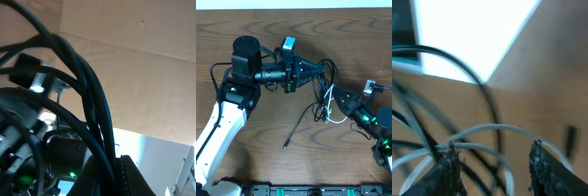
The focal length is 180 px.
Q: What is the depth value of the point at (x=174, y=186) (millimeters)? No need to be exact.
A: 3796
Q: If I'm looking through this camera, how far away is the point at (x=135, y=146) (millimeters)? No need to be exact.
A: 3731
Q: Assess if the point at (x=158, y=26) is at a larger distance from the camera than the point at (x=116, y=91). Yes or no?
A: No.
